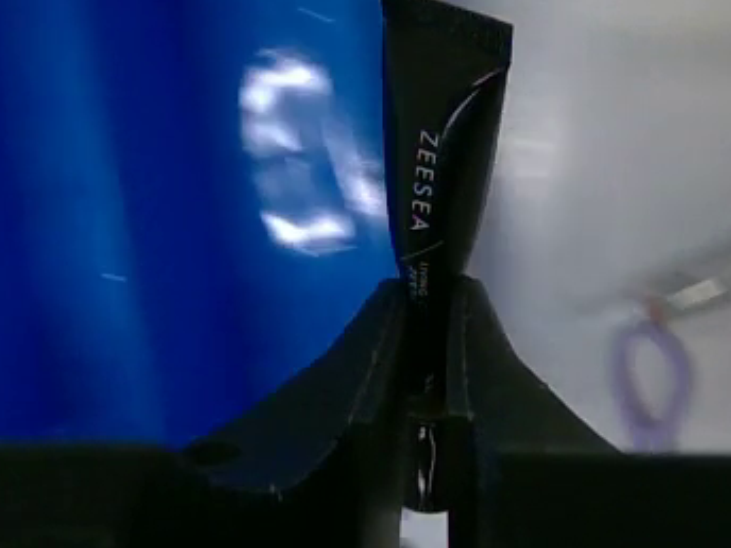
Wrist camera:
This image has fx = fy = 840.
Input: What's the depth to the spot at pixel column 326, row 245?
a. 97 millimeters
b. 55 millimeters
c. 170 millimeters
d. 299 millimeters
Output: d
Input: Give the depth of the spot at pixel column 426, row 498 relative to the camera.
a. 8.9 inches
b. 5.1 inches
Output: b
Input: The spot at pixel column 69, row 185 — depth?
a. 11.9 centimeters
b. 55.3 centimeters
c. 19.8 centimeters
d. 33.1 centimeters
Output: d
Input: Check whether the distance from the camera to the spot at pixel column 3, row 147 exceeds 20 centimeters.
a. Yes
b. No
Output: a
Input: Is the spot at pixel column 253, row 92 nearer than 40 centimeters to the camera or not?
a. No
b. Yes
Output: b
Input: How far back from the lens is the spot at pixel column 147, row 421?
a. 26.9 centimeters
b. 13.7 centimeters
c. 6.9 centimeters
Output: a
